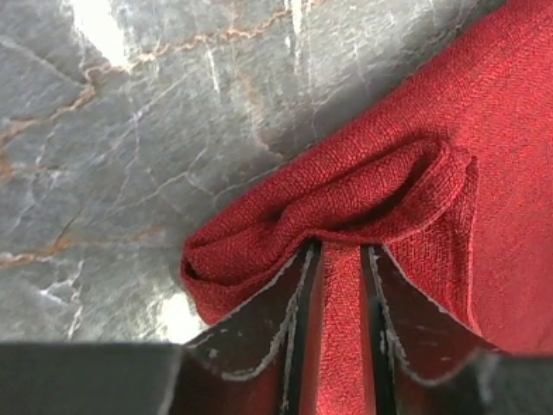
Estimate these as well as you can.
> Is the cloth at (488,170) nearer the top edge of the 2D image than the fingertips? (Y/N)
Y
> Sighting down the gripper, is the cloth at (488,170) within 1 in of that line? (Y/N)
N
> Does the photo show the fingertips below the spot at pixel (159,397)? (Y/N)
N
